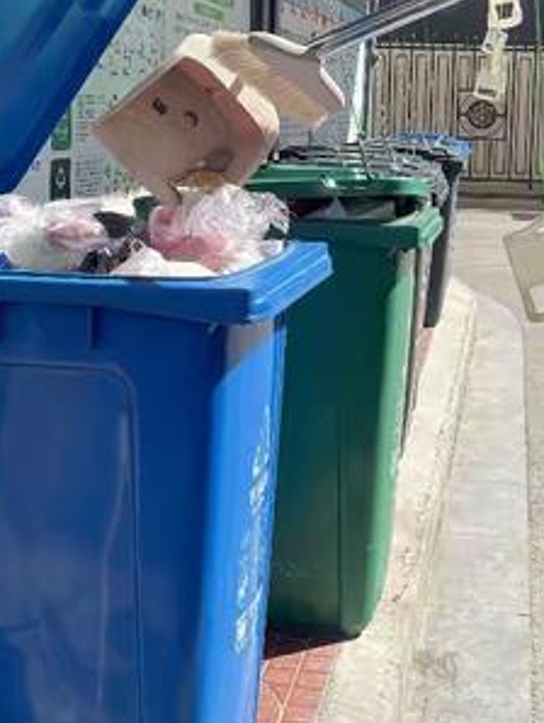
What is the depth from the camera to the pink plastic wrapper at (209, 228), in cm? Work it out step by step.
Edge pixels: (150, 214), (282, 243)
Real size parallel to the image plane ≈ 26.2 cm
Size in pixels = √((282 - 150)² + (243 - 214)²) = 135 px
Focal length ≈ 1130 px
Distance = focal length · real size / size in pixels = 1130 · 26.2 / 135 = 219.3 cm
